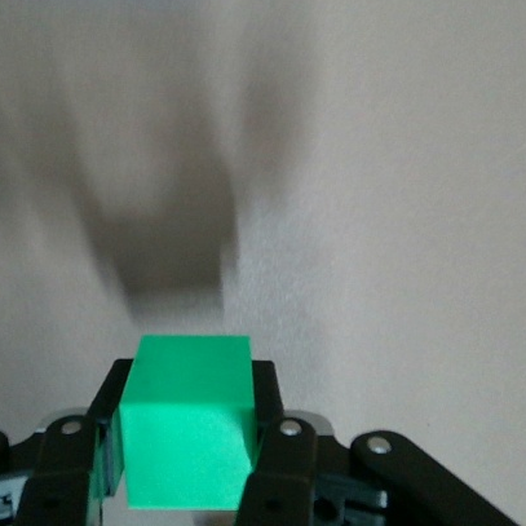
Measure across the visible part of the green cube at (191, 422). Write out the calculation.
Actual span: about 3.5 cm
Endpoints: (120, 422), (256, 422)
Apparent span = 256 - 120 = 136 px
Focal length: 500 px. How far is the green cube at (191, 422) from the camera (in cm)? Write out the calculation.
Depth = focal length * actual span / apparent span = 500 * 3.5 / 136 = 12.9 cm
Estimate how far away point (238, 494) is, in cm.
13.3
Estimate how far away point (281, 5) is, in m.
0.15
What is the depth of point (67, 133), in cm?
16.3
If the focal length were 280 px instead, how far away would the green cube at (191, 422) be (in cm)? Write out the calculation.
Depth = focal length * actual span / apparent span = 280 * 3.5 / 136 = 7.2 cm
